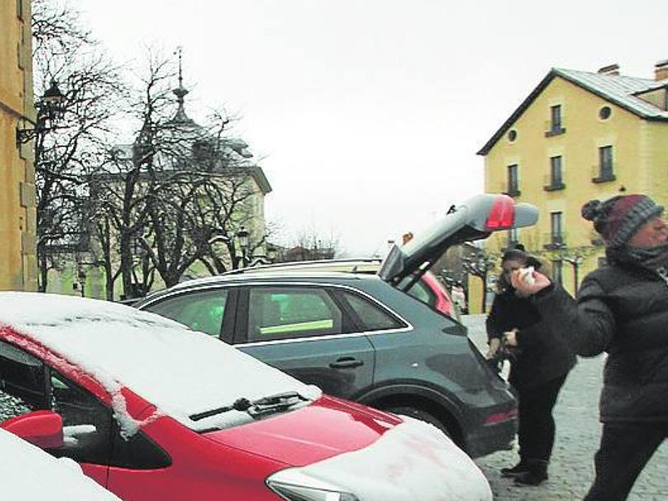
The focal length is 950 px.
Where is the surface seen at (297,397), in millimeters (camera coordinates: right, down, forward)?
(-173, 699, 4501)

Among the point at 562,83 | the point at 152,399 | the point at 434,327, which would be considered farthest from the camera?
the point at 562,83

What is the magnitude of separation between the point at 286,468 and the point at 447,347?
3.04 metres

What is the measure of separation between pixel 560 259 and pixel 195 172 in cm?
2637

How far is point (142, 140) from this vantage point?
33.8 meters

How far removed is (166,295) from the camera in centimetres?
718

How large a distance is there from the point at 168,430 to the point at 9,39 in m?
12.1

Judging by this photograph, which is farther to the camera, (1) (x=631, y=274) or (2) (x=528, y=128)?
(2) (x=528, y=128)

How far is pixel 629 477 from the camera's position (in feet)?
13.3

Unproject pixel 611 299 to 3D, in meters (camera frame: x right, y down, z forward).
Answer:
(1.19, 0.21, 4.08)

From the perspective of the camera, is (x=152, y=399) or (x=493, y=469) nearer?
(x=152, y=399)

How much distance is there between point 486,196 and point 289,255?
2580 inches

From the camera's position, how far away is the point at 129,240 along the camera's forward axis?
34778mm

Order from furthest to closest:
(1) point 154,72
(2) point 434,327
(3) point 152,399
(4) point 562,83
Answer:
(4) point 562,83, (1) point 154,72, (2) point 434,327, (3) point 152,399

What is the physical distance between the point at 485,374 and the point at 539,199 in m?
53.5

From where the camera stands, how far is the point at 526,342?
7007 millimetres

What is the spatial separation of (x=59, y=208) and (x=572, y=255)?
33.8 meters

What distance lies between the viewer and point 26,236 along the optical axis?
585 inches

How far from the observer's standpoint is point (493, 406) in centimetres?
636

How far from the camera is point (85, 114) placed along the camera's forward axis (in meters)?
28.6

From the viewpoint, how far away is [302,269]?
7.56m

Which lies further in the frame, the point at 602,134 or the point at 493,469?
the point at 602,134

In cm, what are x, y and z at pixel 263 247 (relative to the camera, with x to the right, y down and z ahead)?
(-365, -14, 4946)
